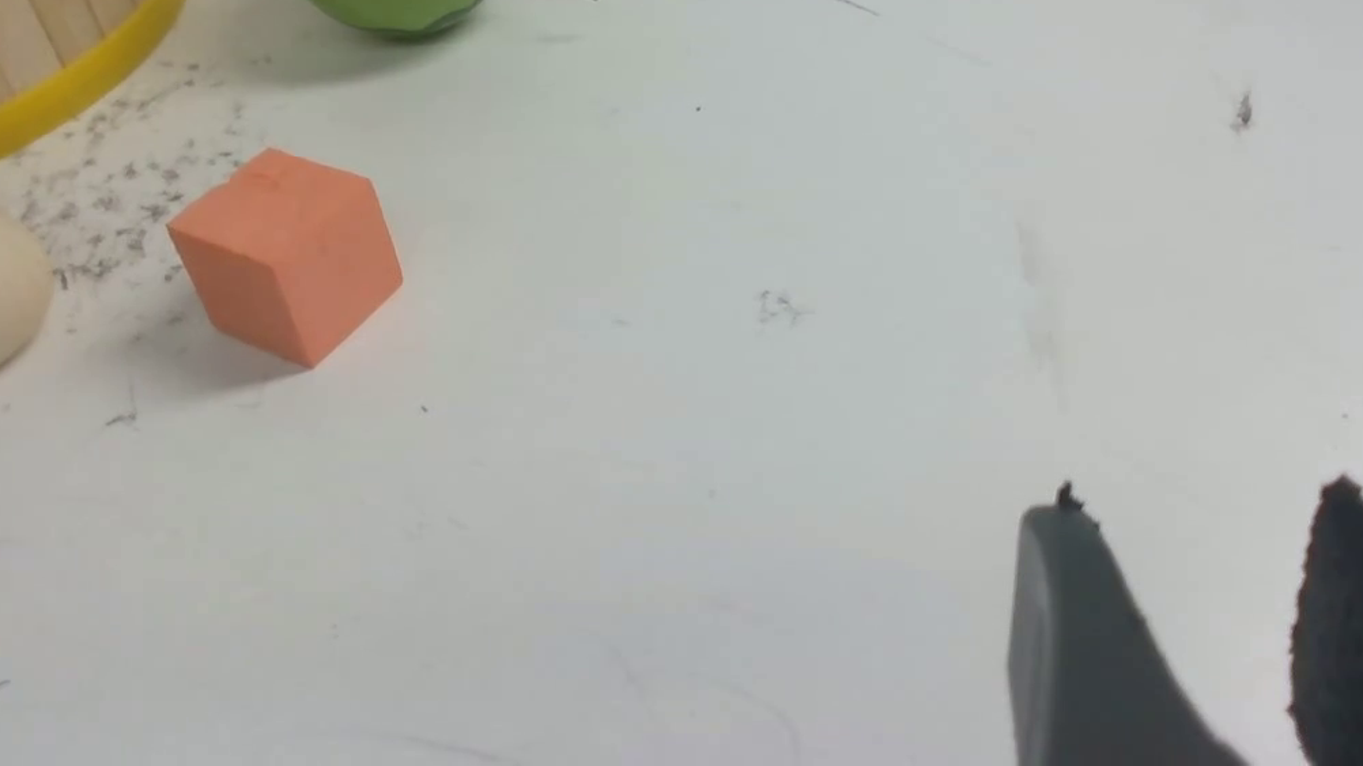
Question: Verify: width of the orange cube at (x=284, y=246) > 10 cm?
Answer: no

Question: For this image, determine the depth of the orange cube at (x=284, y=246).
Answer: ~292 mm

